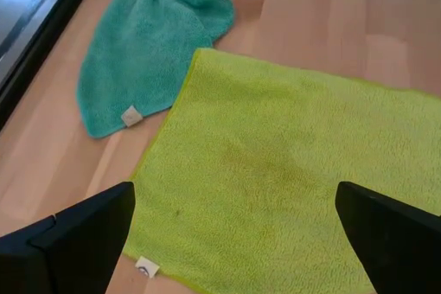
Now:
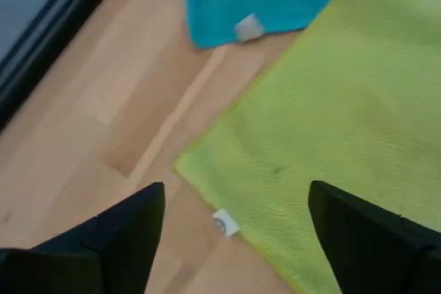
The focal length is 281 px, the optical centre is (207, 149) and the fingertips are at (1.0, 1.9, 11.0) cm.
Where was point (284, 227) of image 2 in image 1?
[192, 254]
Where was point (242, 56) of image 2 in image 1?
[132, 137]
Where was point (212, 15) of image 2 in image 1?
[102, 112]
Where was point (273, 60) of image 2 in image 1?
[155, 134]
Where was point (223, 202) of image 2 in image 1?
[141, 251]
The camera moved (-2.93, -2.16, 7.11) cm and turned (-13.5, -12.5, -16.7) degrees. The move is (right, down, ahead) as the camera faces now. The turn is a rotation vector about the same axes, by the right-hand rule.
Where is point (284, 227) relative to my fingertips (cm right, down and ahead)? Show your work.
Same point in image 1: (192, 254)
Lens distortion: small
With the camera's turn undone = (192, 254) rotated by (13.5, 12.5, 16.7) degrees = (233, 185)
Disparity in x = 233 - 284 = -51 px
Pixels from centre = 233 - 207 = 26 px
Depth = (focal length × move right - pixels from centre × move ahead) / disparity = (281 × (-2.93) - 26 × 7.11) / (-51) = (-823.33 - 184.86) / (-51) = -1008.19 / (-51) = 19.8 cm
Right of the camera = (x - centre x) × depth / focal length = (284 - 207) × 19.8 / 281 = 5.4 cm
Down from the camera = (y - centre y) × depth / focal length = (227 - 149) × 19.8 / 281 = 5.5 cm
Offset = (right, down, depth) - fingertips = (5.4, 5.5, 19.8) - (1.0, 1.9, 11.0) = (4.4, 3.6, 8.8) cm
Between the fingers? no
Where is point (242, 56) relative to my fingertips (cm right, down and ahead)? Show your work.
Same point in image 1: (132, 137)
Lens distortion: small
With the camera's turn undone = (132, 137) rotated by (13.5, 12.5, 16.7) degrees = (209, 58)
Disparity in x = 209 - 242 = -33 px
Pixels from centre = 209 - 207 = 2 px
Depth = (focal length × move right - pixels from centre × move ahead) / disparity = (281 × (-2.93) - 2 × 7.11) / (-33) = (-823.33 - 14.22) / (-33) = -837.55 / (-33) = 25.4 cm
Right of the camera = (x - centre x) × depth / focal length = (242 - 207) × 25.4 / 281 = 3.2 cm
Down from the camera = (y - centre y) × depth / focal length = (56 - 149) × 25.4 / 281 = -8.4 cm
Offset = (right, down, depth) - fingertips = (3.2, -8.4, 25.4) - (1.0, 1.9, 11.0) = (2.2, -10.3, 14.4) cm
Between the fingers? no
